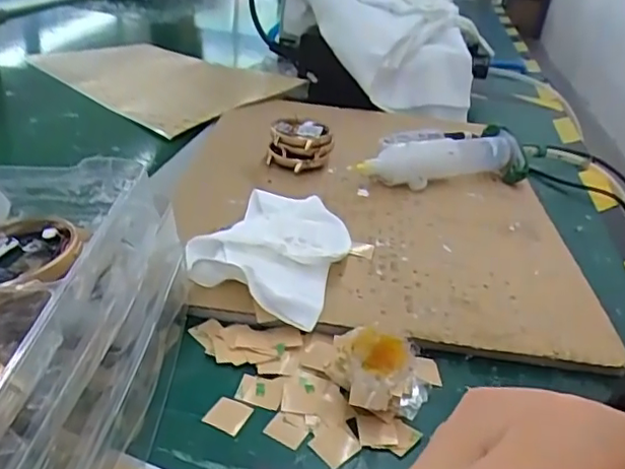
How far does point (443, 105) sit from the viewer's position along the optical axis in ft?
1.906

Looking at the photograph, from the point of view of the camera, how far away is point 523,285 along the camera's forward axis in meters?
0.333

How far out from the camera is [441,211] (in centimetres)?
39.9

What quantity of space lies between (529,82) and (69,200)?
0.668m

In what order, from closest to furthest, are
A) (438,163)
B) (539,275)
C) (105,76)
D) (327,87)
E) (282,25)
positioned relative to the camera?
(539,275) → (438,163) → (327,87) → (282,25) → (105,76)

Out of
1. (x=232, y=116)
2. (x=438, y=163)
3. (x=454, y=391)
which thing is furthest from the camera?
(x=232, y=116)

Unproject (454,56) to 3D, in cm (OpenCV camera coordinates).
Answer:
(14.2, -17.9, 60.2)

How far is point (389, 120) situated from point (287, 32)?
8.11 inches

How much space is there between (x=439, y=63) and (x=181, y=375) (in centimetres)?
45.0

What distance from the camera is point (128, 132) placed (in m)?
0.510

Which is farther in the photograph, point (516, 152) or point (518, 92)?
point (518, 92)

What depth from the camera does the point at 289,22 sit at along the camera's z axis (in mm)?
700

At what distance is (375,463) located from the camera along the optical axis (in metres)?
0.230

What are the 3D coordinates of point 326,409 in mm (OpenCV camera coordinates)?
(6, 72, 248)

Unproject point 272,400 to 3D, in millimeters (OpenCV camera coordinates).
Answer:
(-17, 69, 250)

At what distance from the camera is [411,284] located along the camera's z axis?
32.0cm

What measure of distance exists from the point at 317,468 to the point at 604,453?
0.425 ft

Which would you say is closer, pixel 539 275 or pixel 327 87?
pixel 539 275

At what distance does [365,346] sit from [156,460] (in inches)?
3.56

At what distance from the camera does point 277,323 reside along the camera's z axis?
0.283 m

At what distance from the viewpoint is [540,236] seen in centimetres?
39.2

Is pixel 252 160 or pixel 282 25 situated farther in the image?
pixel 282 25

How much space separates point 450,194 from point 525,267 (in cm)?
9.7
